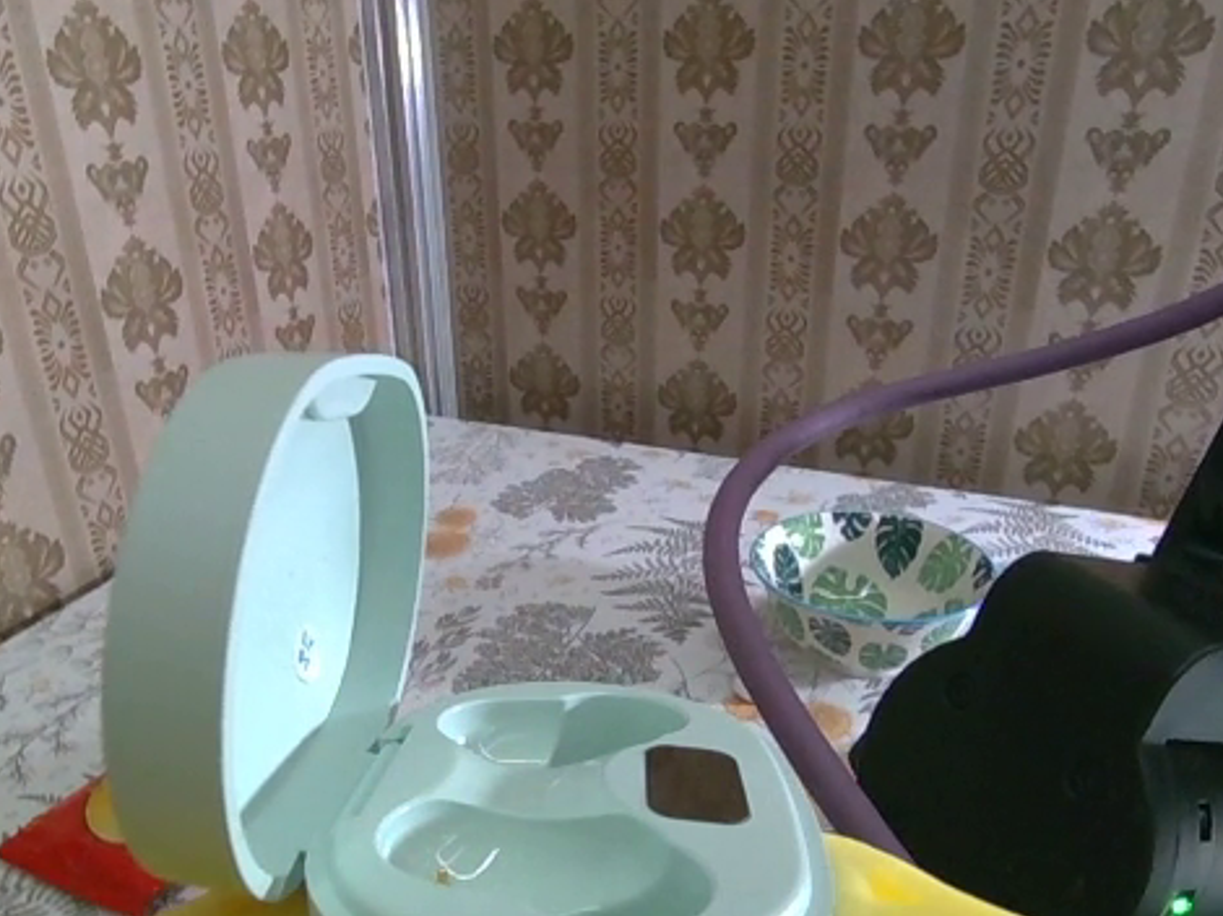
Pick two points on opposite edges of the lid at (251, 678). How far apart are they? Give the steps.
True span ~ 4.0 cm
Endpoints: (222, 884), (297, 359)
Apparent span = sqrt((297 - 222)**2 + (884 - 359)**2) = 530 px
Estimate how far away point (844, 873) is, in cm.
8.2
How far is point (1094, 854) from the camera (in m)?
0.155
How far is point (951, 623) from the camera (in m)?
0.484
